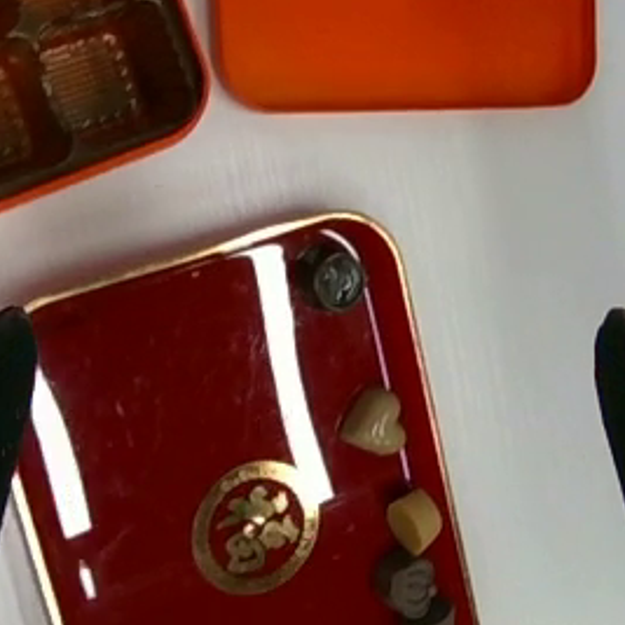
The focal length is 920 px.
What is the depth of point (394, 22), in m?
0.392
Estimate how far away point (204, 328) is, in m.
0.362
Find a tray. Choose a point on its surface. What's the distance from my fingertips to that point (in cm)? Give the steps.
Where the fingertips would meet: pixel (313, 340), depth ≈ 14.9 cm
Tray: pixel (200, 385), depth ≈ 36.2 cm
Ahead = object depth − fingertip depth = 36.2 − 14.9 = 21.3 cm
Right of the fingertips ≈ -5.0 cm
Down from the fingertips ≈ 4.4 cm
Total distance = √(ahead² + right² + down²) = √(21.3² + (-5.0)² + 4.4²) = 22.3 cm
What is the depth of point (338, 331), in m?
0.387
